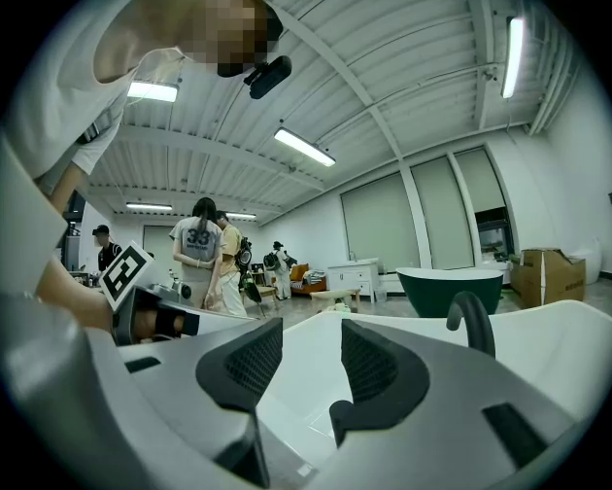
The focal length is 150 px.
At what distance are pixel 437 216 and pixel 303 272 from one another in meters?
3.497

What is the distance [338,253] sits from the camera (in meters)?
3.709

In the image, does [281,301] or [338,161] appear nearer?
[338,161]

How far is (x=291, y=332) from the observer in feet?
2.307

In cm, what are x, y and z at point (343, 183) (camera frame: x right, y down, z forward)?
(89.4, -148.5, 331.8)

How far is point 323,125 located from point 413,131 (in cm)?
164.1

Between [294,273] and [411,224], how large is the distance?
10.625 ft

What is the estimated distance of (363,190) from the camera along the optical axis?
3262mm

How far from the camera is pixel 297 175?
3.018 metres

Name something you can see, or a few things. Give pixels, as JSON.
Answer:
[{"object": "spout", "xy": [469, 320]}]

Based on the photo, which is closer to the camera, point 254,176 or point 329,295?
point 329,295

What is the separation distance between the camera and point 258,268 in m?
5.312

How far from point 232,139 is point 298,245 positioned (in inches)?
133.78

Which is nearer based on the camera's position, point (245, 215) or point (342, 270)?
point (342, 270)

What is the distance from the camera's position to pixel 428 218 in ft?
7.505

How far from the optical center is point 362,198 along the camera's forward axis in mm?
3295

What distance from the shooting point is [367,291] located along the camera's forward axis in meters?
2.590

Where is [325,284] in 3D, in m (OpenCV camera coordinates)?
(0.529, 1.050, 3.814)
